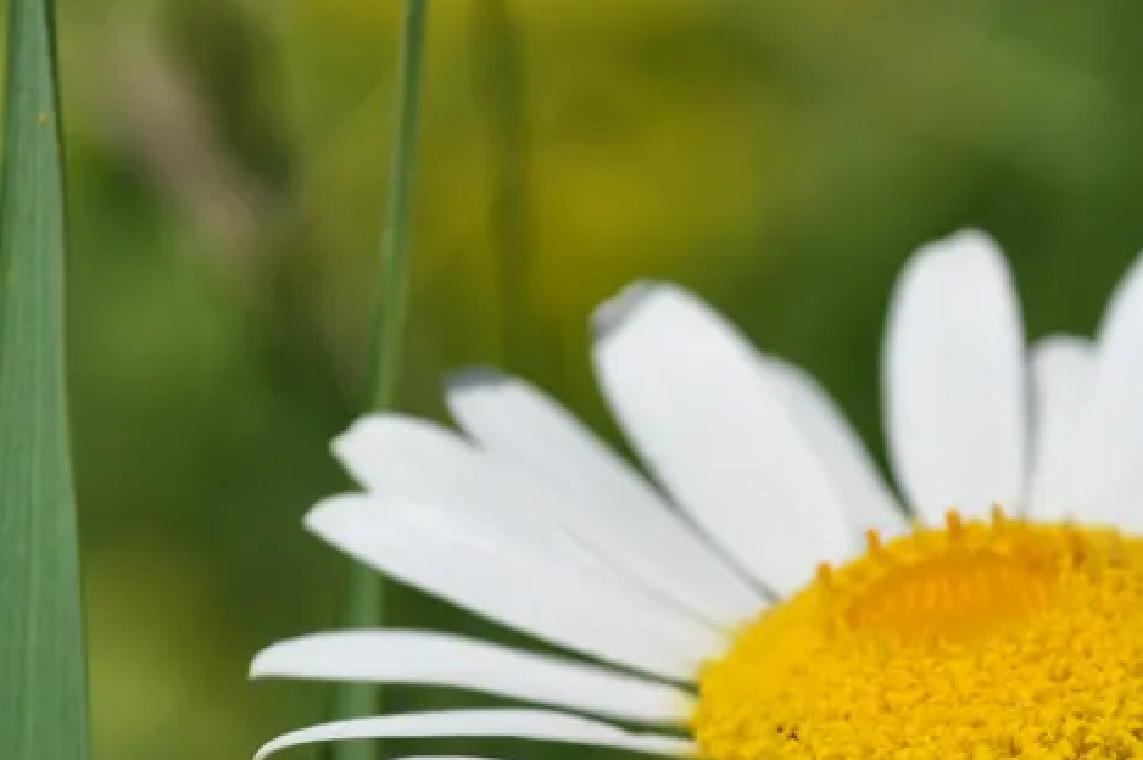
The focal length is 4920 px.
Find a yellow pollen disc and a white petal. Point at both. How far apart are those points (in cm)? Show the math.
Yellow pollen disc: pixel (971, 673), depth ~ 15.5 cm
White petal: pixel (474, 673), depth ~ 15.9 cm
Difference across the image ~ 1.6 cm
Depth difference = 15.9 - 15.5 = 0.4 cm
Straight-line distance = sqrt(difference across the image**2 + depth difference**2) = sqrt(1.6**2 + 0.4**2) = 1.6 cm
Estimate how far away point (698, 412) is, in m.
0.180
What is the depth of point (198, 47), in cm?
22.1
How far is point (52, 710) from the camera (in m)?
0.154
